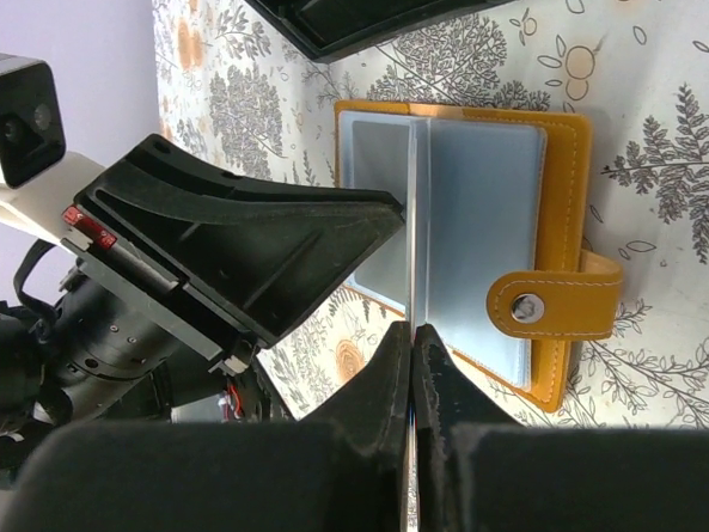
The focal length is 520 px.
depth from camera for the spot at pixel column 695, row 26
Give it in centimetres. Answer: 12.4 centimetres
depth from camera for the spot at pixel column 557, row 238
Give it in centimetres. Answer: 16.3 centimetres
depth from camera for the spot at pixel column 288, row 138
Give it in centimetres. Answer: 34.6 centimetres
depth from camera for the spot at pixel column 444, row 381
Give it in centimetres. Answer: 9.4 centimetres
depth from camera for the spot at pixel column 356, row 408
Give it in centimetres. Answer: 8.3 centimetres
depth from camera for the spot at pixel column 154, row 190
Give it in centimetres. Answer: 21.7 centimetres
